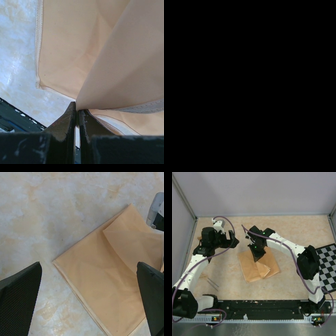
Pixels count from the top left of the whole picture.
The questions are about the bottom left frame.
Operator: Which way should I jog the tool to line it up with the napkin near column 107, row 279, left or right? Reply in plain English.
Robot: With respect to the fingers, the napkin near column 107, row 279 is located on the right.
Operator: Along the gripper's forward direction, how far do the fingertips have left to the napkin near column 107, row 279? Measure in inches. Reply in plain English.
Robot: The approach-axis offset between the TCP and the napkin near column 107, row 279 is 3.8 inches.
